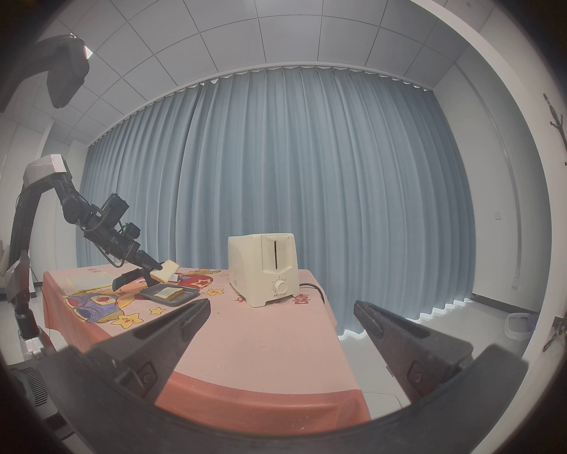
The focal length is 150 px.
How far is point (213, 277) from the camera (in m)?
0.56
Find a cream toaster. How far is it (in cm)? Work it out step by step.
Pixel: (263, 277)
Edges: (259, 234), (266, 302)
Span in pixels = √((266 − 259)² + (302 − 234)²) = 68 px
Real span ≈ 15.1 cm
Distance = focal length × real span ÷ span in pixels = 150 × 15.1 ÷ 68 = 33.3 cm
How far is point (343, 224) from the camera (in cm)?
116.3
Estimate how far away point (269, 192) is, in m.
1.22
